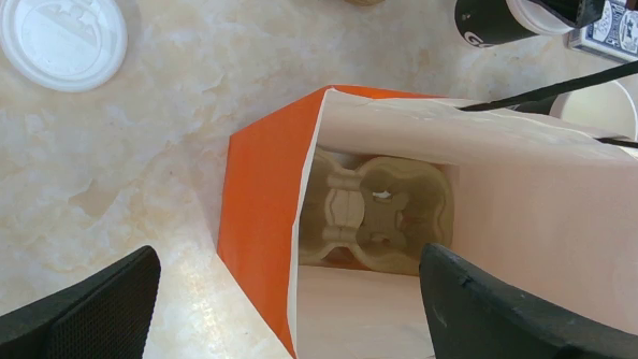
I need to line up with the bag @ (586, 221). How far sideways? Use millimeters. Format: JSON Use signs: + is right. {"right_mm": 179}
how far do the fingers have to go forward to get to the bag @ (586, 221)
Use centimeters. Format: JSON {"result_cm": 8.5}
